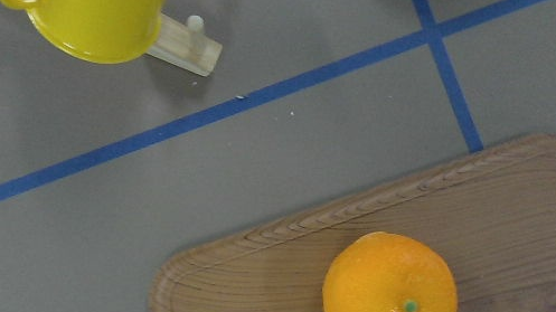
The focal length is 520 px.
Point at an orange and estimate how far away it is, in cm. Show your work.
Pixel: (387, 289)
Endpoints: (323, 297), (456, 297)
Apparent span = 456 - 323 = 133 px
Physical span ≈ 7.2 cm
Depth = focal length × physical span / apparent span = 520 × 7.2 / 133 = 28.2 cm
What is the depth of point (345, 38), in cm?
34.7
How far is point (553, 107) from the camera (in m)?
0.352
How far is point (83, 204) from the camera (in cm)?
33.9
